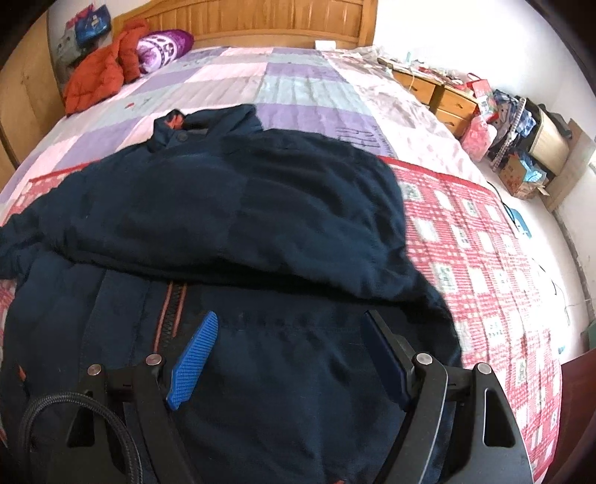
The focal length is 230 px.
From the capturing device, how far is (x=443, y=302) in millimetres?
169

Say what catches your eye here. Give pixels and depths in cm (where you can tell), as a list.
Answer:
- orange-trimmed zip (173, 309): 17.1 cm
- red checked quilt (484, 260): 27.5 cm
- orange padded jacket (97, 75)
- wooden headboard (260, 18)
- large navy padded jacket (242, 208): 17.9 cm

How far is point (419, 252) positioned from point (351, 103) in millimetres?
494

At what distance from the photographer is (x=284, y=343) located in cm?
15.5

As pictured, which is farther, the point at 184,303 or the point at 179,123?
the point at 179,123

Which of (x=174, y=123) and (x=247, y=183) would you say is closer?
(x=247, y=183)

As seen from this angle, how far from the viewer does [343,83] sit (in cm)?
66.1

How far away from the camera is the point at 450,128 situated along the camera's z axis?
138.8 centimetres

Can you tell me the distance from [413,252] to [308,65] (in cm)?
100.2

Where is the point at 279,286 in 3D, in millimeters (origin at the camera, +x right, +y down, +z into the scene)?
(-12, 28, 182)

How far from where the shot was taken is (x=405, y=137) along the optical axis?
463 mm

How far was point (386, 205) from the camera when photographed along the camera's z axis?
21.0 centimetres

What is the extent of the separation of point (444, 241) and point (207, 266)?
12.16 inches

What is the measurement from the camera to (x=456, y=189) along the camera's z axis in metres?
0.369

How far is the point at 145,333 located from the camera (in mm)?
156

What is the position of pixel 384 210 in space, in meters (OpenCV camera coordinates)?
(0.088, -0.040, 0.208)

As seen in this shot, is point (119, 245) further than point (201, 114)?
No

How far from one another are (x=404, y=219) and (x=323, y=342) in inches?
5.86
